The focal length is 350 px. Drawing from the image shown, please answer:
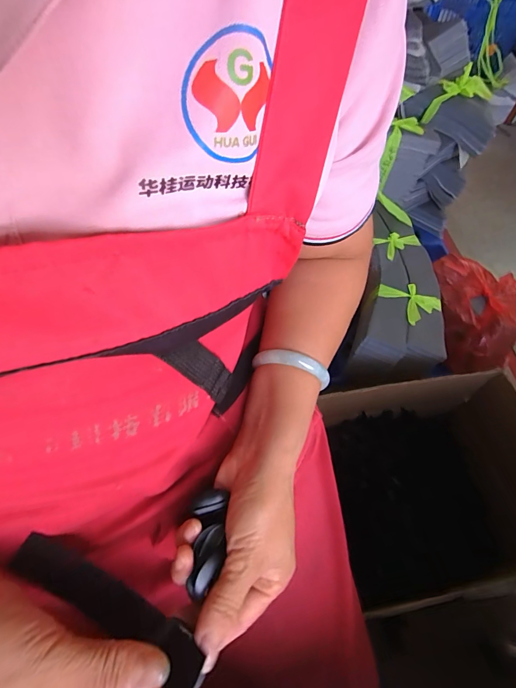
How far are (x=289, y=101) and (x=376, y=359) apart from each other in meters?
0.829

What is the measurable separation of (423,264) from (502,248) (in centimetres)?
88.9

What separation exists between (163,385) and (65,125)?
0.485 feet

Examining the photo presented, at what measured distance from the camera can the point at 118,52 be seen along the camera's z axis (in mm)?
128

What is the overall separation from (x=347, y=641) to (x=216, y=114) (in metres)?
0.386

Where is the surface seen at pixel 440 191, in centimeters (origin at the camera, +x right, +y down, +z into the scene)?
(65.3, -54.4, 121.1)

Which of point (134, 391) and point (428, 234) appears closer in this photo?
point (134, 391)

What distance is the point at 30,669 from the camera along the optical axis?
176mm

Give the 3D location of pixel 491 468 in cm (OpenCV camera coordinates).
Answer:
(55.7, 29.5, 82.5)

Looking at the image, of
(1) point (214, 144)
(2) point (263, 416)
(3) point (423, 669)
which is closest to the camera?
(1) point (214, 144)

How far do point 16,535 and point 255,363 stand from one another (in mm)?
197

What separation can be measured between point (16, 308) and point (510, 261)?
1.844 m

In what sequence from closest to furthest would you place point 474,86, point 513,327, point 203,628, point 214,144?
1. point 214,144
2. point 203,628
3. point 513,327
4. point 474,86

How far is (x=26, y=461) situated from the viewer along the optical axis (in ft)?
0.684

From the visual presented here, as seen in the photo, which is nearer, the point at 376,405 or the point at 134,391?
the point at 134,391

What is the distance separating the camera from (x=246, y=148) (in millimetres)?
153

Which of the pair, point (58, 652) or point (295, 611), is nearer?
point (58, 652)

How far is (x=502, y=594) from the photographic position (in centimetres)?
84.1

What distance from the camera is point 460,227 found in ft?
5.200

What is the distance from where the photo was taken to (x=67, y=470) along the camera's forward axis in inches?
8.56

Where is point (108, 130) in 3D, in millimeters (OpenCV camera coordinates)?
(-58, -84, 137)

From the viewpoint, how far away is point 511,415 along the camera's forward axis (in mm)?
749

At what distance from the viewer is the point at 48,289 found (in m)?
0.145
